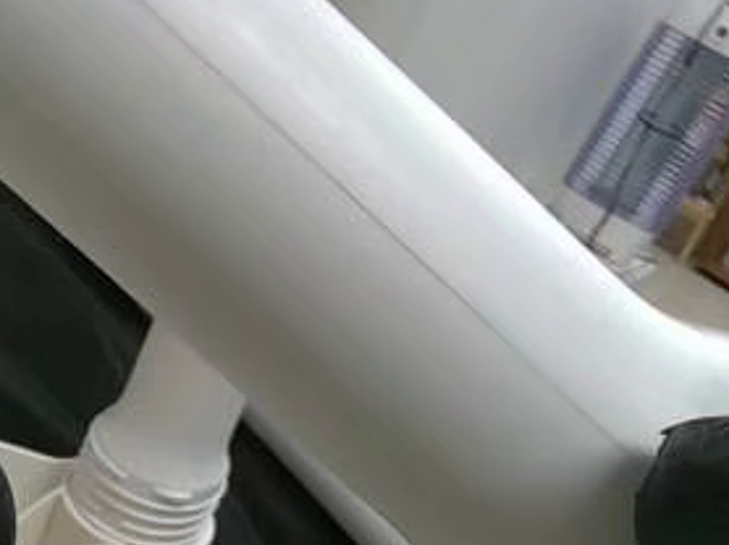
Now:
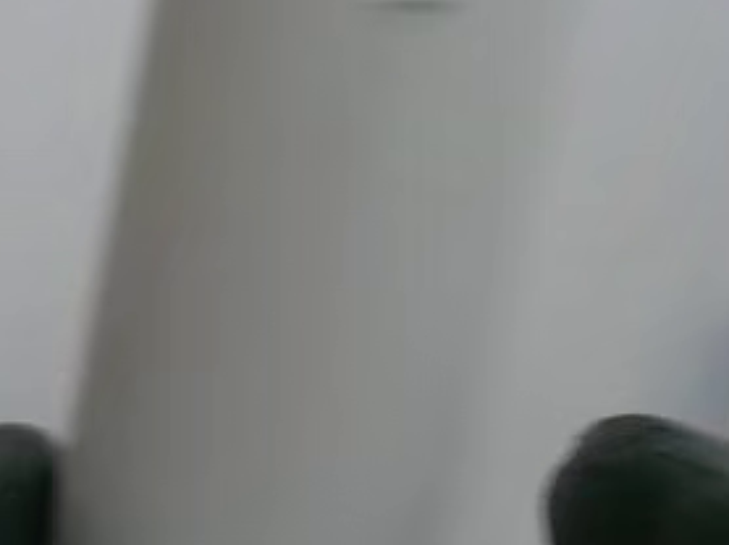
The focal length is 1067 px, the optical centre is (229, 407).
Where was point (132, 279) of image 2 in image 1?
moved
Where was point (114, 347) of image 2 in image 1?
moved
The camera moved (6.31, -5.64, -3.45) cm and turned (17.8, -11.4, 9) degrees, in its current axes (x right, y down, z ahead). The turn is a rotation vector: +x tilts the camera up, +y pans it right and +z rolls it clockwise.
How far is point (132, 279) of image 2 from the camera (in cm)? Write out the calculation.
In image 1: it moved, so can't triangulate
Depth by eye ≈ 8.1 cm
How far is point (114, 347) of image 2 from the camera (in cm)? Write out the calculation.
In image 1: it moved, so can't triangulate
Depth by eye ≈ 8.4 cm
